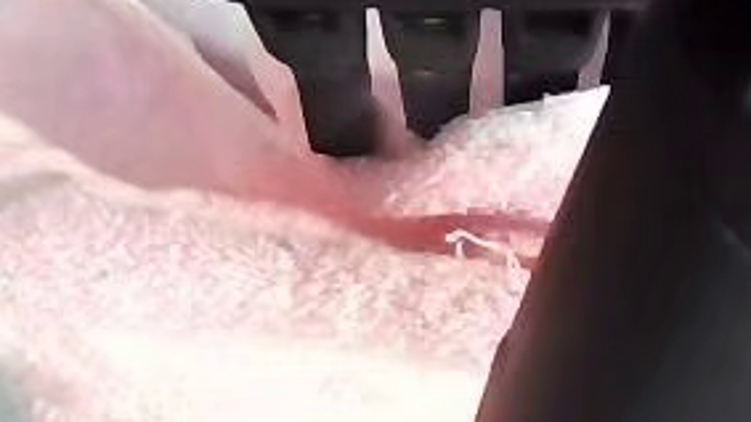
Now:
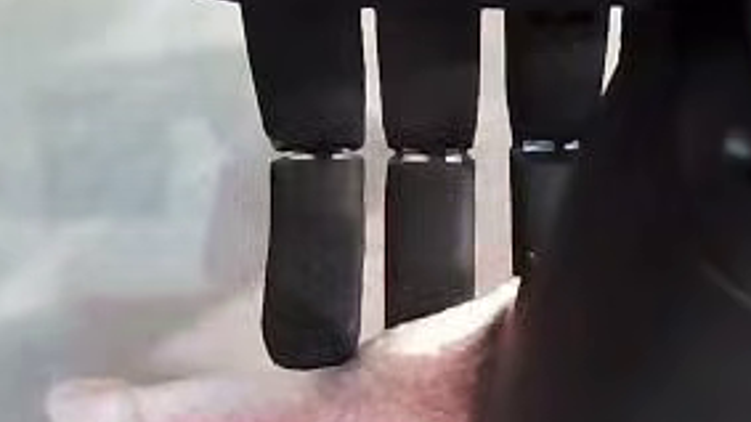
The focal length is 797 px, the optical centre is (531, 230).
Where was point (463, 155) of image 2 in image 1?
moved
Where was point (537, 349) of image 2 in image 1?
on the gripper
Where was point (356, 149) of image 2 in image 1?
moved
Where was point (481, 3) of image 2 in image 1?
on the gripper
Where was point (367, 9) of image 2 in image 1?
on the gripper
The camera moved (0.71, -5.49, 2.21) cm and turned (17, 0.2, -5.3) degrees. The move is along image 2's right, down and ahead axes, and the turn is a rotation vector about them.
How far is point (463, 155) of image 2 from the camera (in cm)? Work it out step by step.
Same point in image 1: it moved, so can't triangulate
Depth by eye ≈ 6.5 cm
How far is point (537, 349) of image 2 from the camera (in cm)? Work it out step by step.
Same point in image 1: it moves with the camera, so can't triangulate
Depth by eye ≈ 7.7 cm
